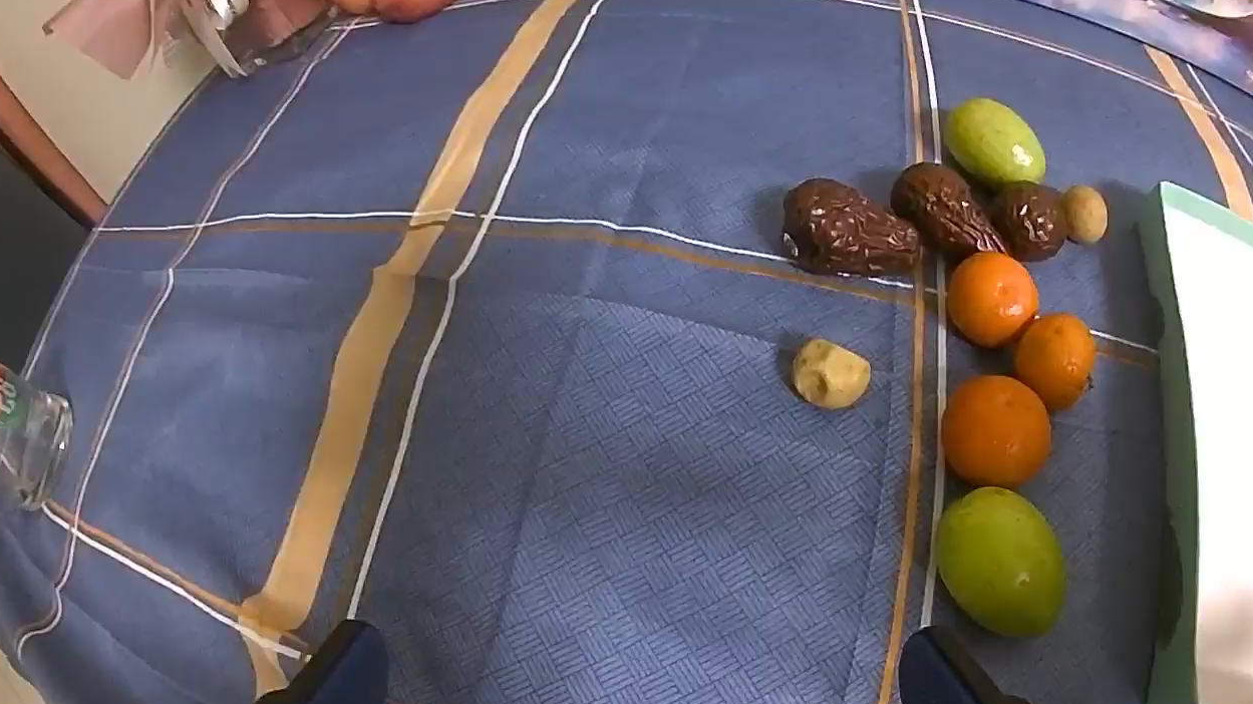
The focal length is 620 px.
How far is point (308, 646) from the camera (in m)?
0.201
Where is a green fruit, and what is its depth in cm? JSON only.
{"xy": [998, 555], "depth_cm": 15.0}
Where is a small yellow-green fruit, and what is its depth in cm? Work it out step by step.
Position in the image: (831, 378)
Opposite edges: (794, 361), (864, 391)
Size in pixels = sqrt((864 - 794)^2 + (391 - 361)^2) = 76 px
Real size ≈ 2.5 cm
Depth = focal length * real size / size in pixels = 620 * 2.5 / 76 = 20.4 cm
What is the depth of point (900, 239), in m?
0.206
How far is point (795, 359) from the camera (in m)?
0.202
